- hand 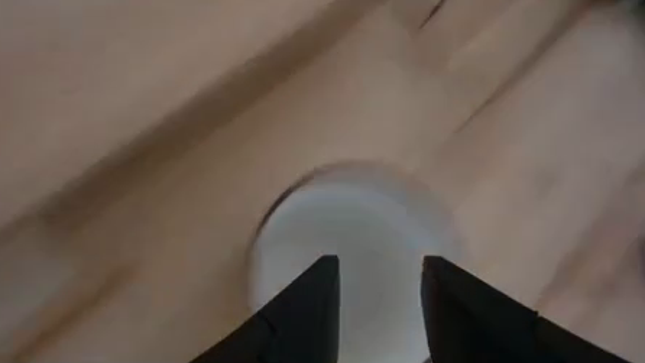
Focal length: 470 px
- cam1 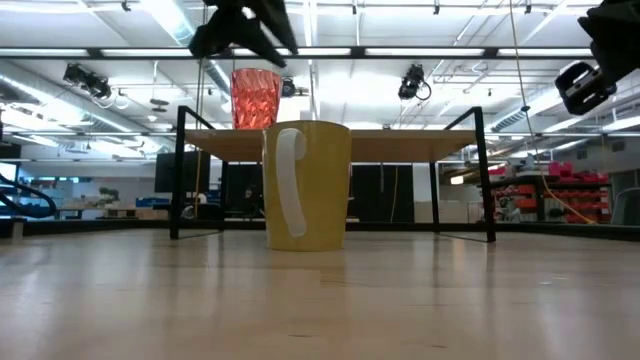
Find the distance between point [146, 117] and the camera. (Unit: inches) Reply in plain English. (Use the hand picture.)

The camera's distance to point [146, 117] comes out to 12.2 inches.

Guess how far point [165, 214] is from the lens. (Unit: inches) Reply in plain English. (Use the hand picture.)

In camera coordinates, point [165, 214] has a depth of 11.6 inches.

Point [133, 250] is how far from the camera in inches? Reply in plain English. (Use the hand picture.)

The z-distance from the camera to point [133, 250] is 11.2 inches.

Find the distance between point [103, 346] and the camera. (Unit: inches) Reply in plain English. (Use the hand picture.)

The range from the camera to point [103, 346] is 10.4 inches.

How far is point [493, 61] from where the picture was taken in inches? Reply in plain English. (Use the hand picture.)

Relative to the camera, point [493, 61] sits at a depth of 16.1 inches.

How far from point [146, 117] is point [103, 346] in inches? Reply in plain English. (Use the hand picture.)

distance from point [103, 346] to point [146, 117] is roughly 5.6 inches

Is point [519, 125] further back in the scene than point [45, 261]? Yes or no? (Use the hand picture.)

yes

